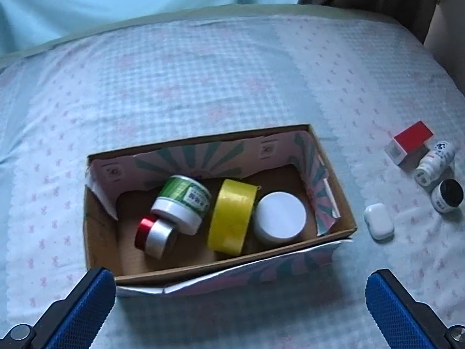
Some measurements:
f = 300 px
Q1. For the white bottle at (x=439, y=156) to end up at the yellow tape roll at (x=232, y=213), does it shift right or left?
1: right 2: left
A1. 2

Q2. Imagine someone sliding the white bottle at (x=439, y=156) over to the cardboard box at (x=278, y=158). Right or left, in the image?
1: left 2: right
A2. 1

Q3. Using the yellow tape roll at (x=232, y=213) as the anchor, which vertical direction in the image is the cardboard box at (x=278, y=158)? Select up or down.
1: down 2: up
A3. 2

